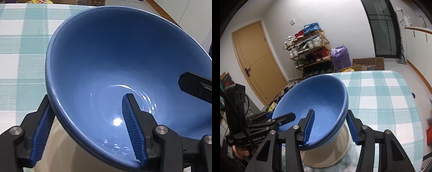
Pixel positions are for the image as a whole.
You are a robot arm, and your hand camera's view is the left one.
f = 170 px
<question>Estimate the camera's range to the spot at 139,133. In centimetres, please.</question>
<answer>9.0 cm.</answer>
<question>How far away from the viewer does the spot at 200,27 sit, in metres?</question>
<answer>Around 1.292 m.</answer>
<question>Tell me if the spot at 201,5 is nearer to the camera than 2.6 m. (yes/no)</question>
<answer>yes</answer>
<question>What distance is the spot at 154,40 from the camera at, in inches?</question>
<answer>Around 7.8 in.</answer>
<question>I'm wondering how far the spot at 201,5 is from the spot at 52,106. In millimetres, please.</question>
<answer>Roughly 1610 mm in a straight line.</answer>
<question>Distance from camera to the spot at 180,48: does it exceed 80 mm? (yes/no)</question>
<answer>yes</answer>
